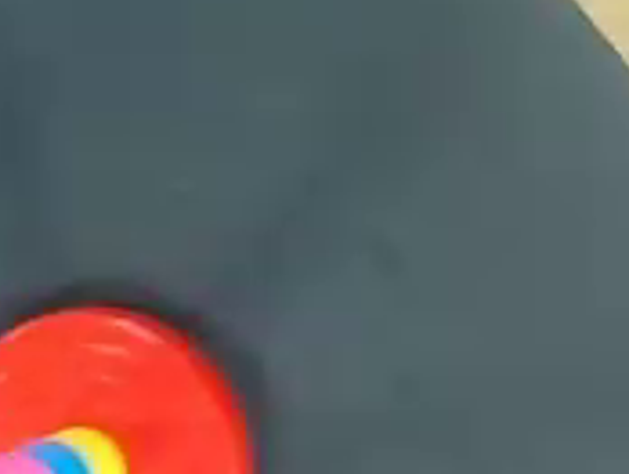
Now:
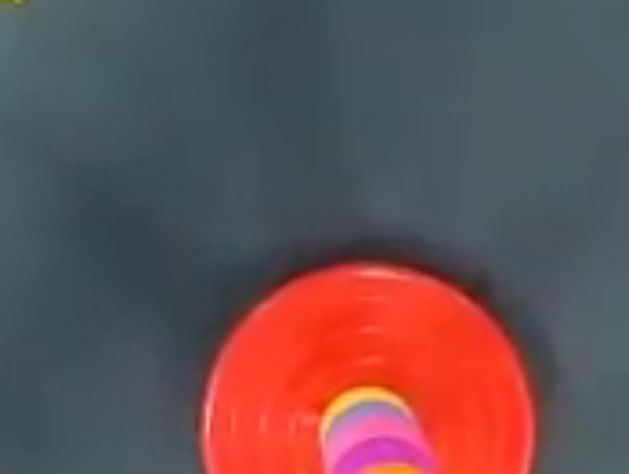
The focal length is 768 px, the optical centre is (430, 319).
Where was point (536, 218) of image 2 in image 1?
[241, 243]
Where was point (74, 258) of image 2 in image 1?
out of view
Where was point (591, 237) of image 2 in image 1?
[299, 254]
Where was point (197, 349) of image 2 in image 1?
out of view
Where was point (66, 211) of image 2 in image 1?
out of view
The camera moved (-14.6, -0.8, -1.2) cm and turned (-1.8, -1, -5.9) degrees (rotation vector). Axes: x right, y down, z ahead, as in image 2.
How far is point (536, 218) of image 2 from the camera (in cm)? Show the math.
Match in image 1: (241, 243)
Lens distortion: small
Corrected for the turn = (241, 243) rotated by (1.8, 1, 5.9) degrees = (264, 201)
Parallax in x = 264 − 536 = -272 px
Pixels from centre = 264 − 430 = -166 px
Depth = (focal length × move right − pixels from centre × move ahead) ÷ parallax = (768 × (-14.6) − (-166) × (-1.2)) ÷ (-272) = (-11212.8 − 199.2) ÷ (-272) = -11412 ÷ (-272) = 42.0 cm
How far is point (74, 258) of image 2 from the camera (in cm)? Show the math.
Match in image 1: out of view, so can't triangulate
Depth by eye ≈ 38.2 cm
